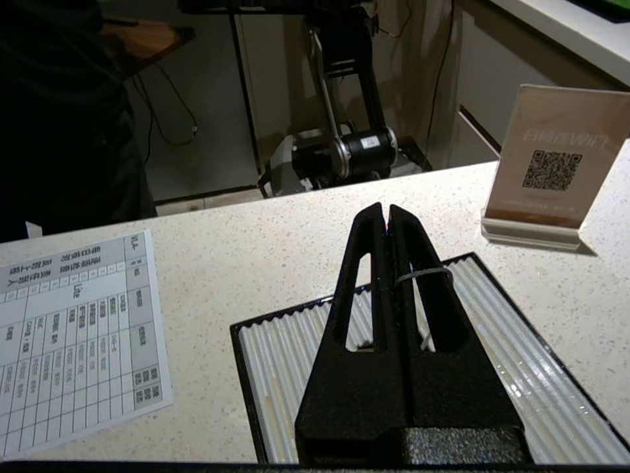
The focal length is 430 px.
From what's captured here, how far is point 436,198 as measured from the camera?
0.49 metres

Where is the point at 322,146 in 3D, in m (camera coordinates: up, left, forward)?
(0.341, -0.032, 1.627)

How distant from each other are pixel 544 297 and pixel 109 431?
0.38m

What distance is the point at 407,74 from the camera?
1726 millimetres

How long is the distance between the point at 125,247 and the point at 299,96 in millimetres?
1351

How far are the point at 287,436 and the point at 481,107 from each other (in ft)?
4.36

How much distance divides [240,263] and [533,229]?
306 mm

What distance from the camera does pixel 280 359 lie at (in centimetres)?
18.8

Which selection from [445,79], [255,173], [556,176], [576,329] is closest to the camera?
[576,329]

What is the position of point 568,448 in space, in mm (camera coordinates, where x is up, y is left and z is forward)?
(-80, -96, 151)

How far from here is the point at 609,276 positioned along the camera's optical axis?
0.39 meters

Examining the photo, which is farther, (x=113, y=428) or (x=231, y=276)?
(x=231, y=276)

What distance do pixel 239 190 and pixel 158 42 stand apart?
931 mm

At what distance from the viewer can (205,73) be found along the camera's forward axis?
1.53m

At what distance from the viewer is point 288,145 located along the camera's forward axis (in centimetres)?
162.6

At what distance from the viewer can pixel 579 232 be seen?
1.431 ft

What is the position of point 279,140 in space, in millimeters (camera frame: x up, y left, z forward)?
(392, 143, 1779)

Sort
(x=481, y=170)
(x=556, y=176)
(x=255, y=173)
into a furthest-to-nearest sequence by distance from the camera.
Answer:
(x=255, y=173) → (x=481, y=170) → (x=556, y=176)

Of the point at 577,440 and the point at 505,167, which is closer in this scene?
the point at 577,440

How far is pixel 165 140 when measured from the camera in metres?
1.65

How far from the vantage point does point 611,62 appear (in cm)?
76.6

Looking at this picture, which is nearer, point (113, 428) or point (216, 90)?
point (113, 428)

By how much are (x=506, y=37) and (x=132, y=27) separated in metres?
0.94
